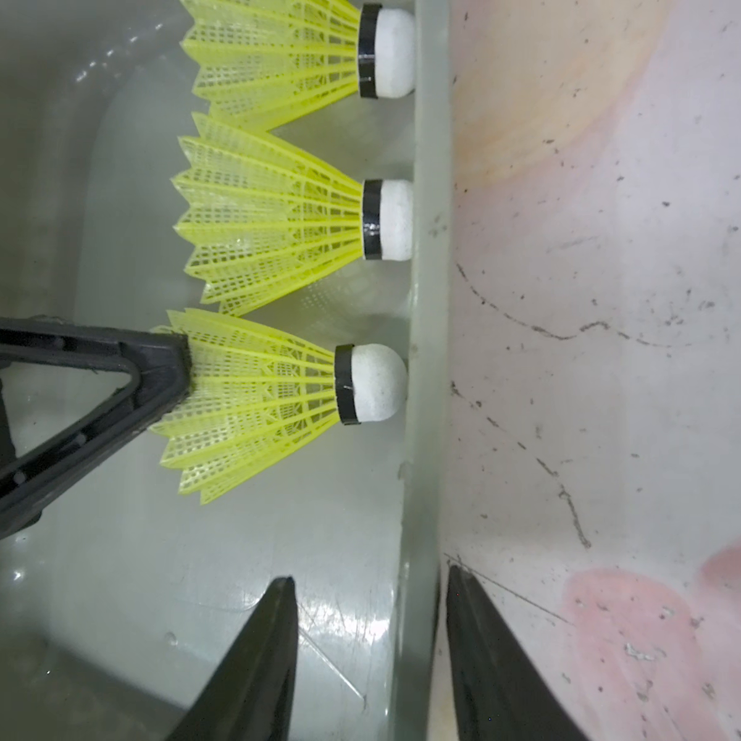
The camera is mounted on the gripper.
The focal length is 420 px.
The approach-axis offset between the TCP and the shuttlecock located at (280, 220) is 8.1 cm.
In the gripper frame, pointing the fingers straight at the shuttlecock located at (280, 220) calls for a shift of 3.0 cm to the left and 6.6 cm up.
